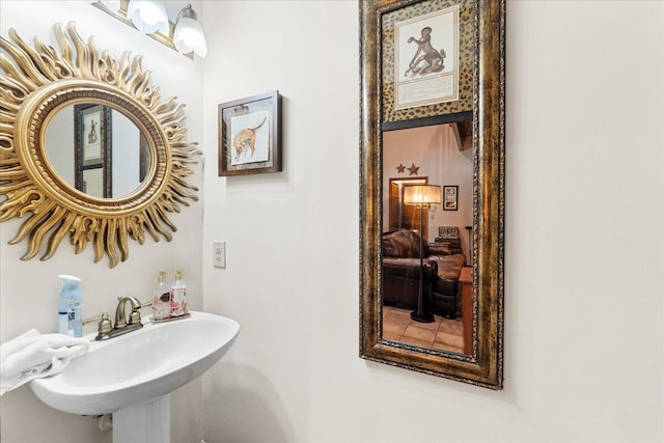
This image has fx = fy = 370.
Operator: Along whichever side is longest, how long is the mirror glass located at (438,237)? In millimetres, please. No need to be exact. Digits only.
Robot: 614
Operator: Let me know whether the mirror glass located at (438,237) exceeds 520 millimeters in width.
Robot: No.
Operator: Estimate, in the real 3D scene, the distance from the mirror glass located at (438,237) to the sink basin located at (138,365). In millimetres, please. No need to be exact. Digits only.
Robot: 971
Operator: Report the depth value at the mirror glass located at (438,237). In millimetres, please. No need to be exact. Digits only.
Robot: 1020
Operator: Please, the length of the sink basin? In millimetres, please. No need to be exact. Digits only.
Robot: 585
